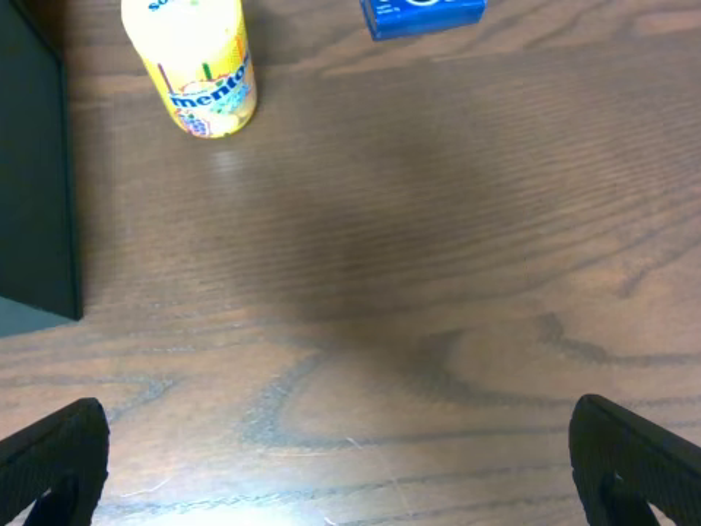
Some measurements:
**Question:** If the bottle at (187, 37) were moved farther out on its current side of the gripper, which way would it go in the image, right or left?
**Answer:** Left

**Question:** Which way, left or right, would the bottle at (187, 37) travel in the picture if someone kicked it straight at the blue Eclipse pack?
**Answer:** Right

